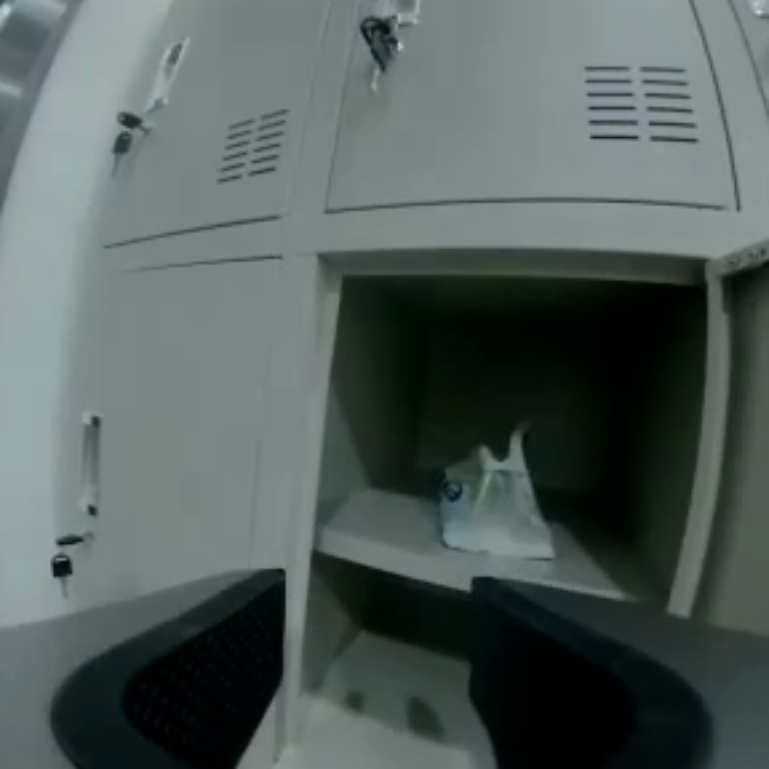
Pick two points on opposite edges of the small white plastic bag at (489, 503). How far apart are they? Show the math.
Real size ≈ 8.5 cm
Edge pixels: (438, 517), (532, 493)
Apparent size = √((532 − 438)² + (517 − 493)²) = 97 px
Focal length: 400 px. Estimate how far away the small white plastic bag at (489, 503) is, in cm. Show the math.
Depth = focal length × real size ÷ apparent size = 400 × 8.5 ÷ 97 = 35.1 cm
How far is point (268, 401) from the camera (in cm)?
28.1
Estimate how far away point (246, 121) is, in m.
0.310
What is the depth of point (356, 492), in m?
0.427
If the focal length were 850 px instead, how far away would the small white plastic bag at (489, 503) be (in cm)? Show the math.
Depth = focal length × real size ÷ apparent size = 850 × 8.5 ÷ 97 = 74.5 cm
